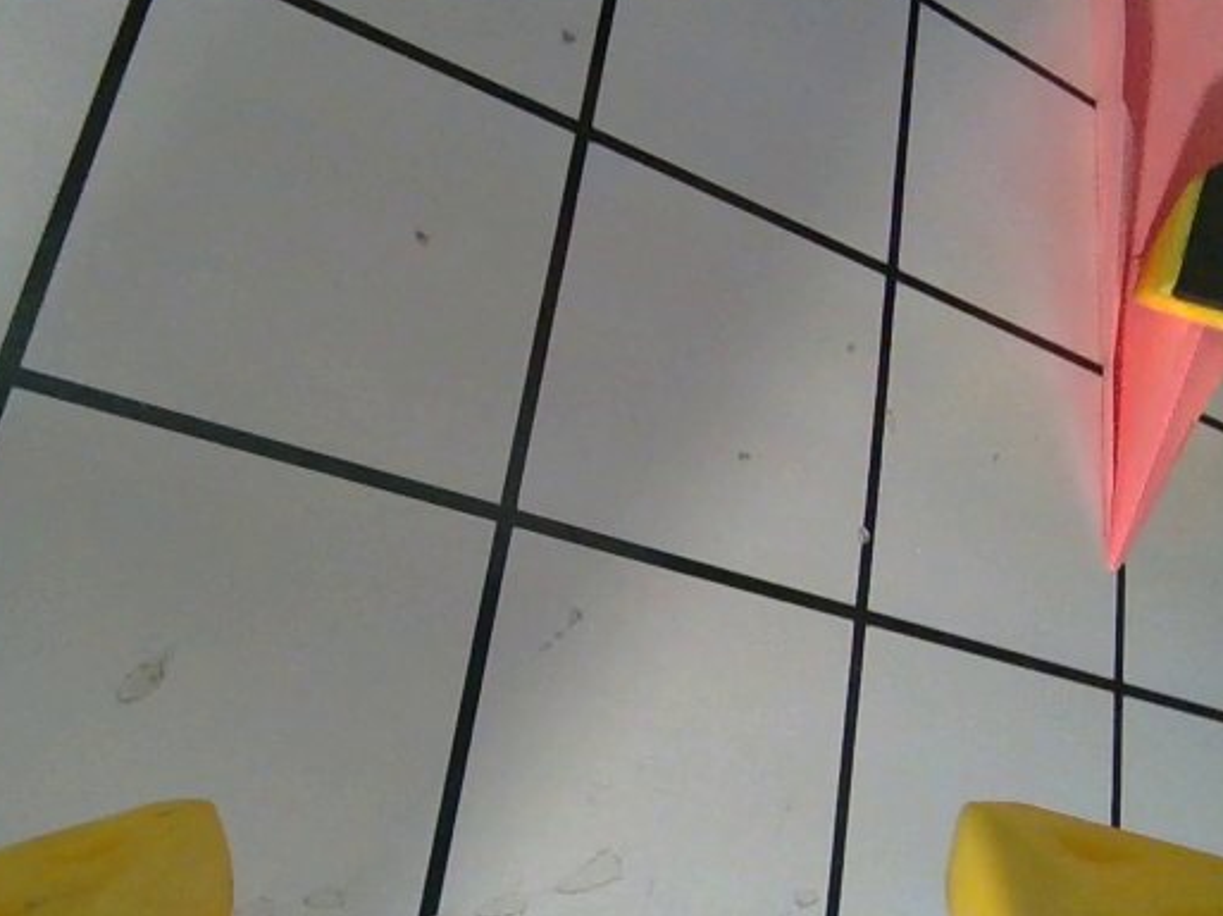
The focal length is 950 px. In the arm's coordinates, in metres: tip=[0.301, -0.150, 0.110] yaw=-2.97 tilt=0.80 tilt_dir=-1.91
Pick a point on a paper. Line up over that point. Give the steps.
Paper: at (1200, 44)
Spot straight below the gripper: (346, 781)
Gap right in the image ~ 0.249 m
Gap up in the image ~ 0.221 m
Image right, in the arm's axes = (cos(yaw), sin(yaw)) = (cos(-2.97), sin(-2.97)) = (-0.985, -0.171)
Image up, in the arm's axes = (-sin(yaw), cos(yaw)) = (0.171, -0.985)
Move = gap right * image right + gap up * image up = 0.249 * (-0.985, -0.171) + 0.221 * (0.171, -0.985) = (-0.207, -0.260) m
Goal = tip + move = (0.301, -0.150) + (-0.207, -0.260) = (0.094, -0.410) m
Distance to move = sqrt((-0.207)**2 + (-0.260)**2) = 0.332 m
Already lined up (within 0.02 m)? 0.332 >= 0.02, so no
